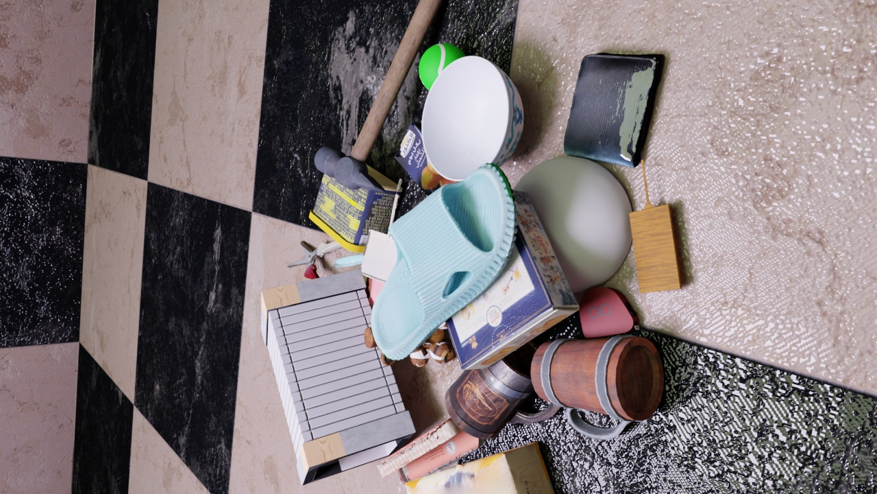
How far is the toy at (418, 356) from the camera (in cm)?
83.7
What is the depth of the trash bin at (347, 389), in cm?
90.1
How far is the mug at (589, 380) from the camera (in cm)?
64.3
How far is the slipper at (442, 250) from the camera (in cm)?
67.3
